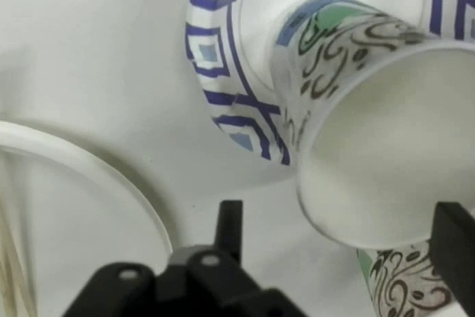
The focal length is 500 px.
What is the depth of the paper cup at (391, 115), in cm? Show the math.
Real size ≈ 7.9 cm
Endpoints: (346, 244), (422, 30)
Size in pixels = √((422 − 346)² + (244 − 30)²) = 227 px
Distance = focal length × real size ÷ size in pixels = 500 × 7.9 ÷ 227 = 17.4 cm
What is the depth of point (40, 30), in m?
0.244
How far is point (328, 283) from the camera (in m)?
0.391
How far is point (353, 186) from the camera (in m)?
0.188
